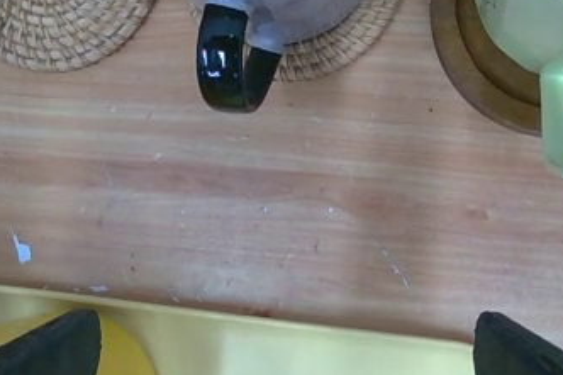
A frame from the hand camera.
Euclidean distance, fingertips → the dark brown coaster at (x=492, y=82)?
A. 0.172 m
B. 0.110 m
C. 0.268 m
A. 0.172 m
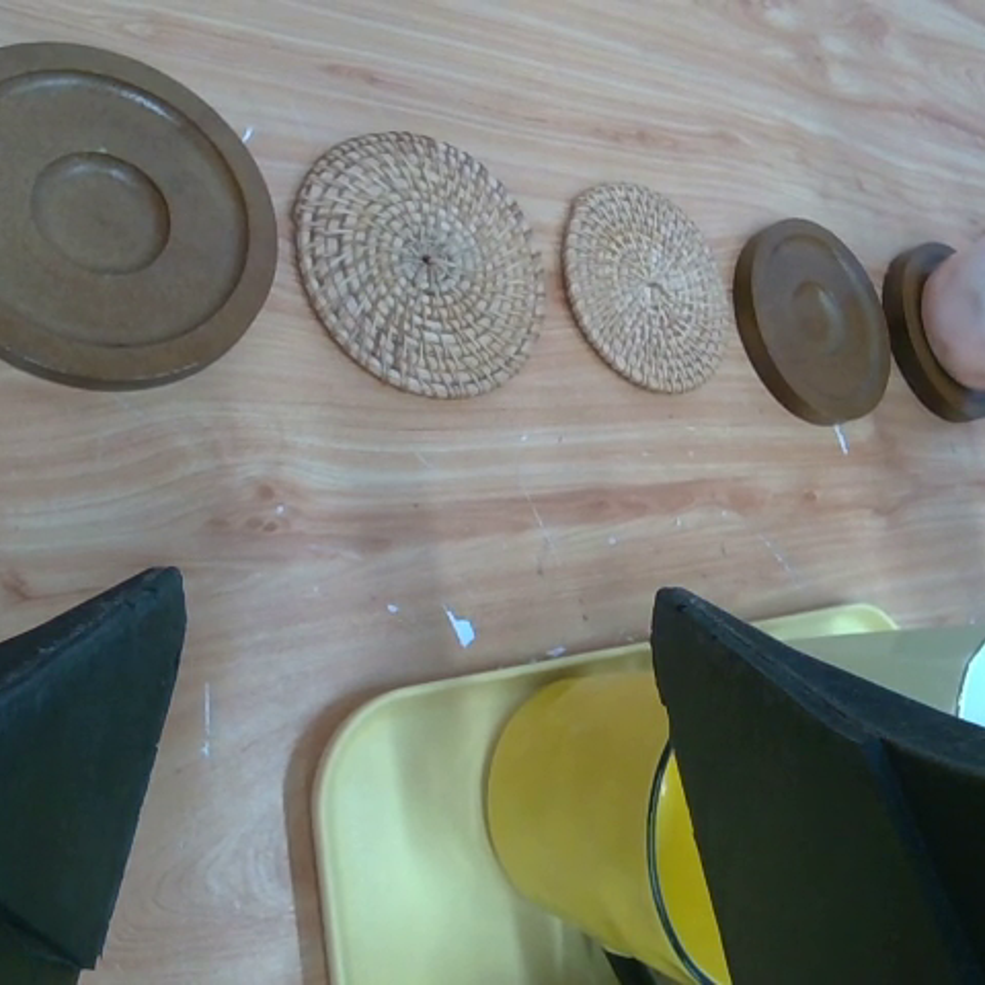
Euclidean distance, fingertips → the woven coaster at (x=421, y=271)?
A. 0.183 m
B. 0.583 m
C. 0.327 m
A. 0.183 m
